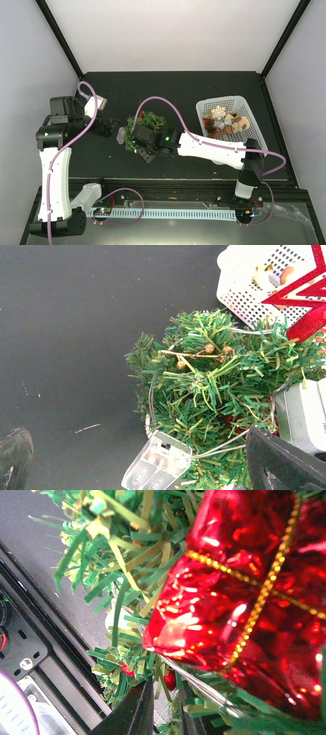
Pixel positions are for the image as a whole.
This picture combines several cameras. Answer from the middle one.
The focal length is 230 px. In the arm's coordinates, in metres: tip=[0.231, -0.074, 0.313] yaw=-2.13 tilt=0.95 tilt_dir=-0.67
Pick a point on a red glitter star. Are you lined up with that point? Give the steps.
Red glitter star: at (308, 284)
Spot straight below the gripper: (111, 473)
Offset right in the picture ≈ 0.086 m
Offset up in the picture ≈ 0.079 m
Picture right, in the arm's axes = (cos(yaw), sin(yaw)) = (cos(-2.13), sin(-2.13)) = (-0.531, -0.848)
Picture up, in the arm's axes = (-sin(yaw), cos(yaw)) = (0.848, -0.531)
Move = offset right * picture right + offset up * picture up = 0.086 * (-0.531, -0.848) + 0.079 * (0.848, -0.531) = (0.021, -0.115) m
Goal = tip + move = (0.231, -0.074) + (0.021, -0.115) = (0.252, -0.189) m
Length of the move = sqrt(0.021^2 + (-0.115)^2) = 0.117 m
Lined up (within 0.02 m)? 0.117 >= 0.02, so no
